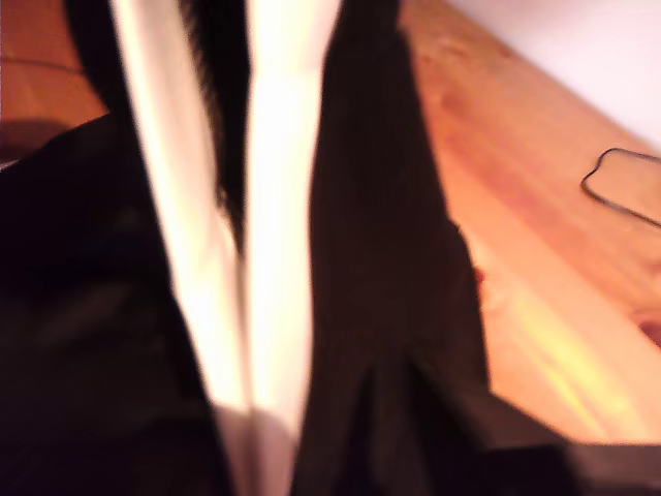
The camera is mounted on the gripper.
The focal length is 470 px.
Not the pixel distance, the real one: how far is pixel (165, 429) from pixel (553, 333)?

around 11.5 inches

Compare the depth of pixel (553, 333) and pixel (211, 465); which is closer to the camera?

pixel (211, 465)

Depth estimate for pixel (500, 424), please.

around 3.3 inches

